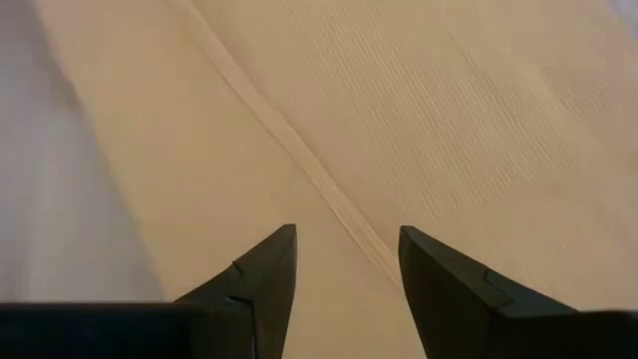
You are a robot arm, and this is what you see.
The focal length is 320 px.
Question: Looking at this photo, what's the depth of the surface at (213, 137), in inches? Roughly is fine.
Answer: 8

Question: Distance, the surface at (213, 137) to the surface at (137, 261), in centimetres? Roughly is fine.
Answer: 8

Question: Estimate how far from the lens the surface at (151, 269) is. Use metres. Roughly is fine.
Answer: 0.18

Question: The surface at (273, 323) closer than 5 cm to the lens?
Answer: No.

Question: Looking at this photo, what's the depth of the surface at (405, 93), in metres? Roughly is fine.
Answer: 0.22

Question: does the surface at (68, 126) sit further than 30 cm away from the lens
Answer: No.

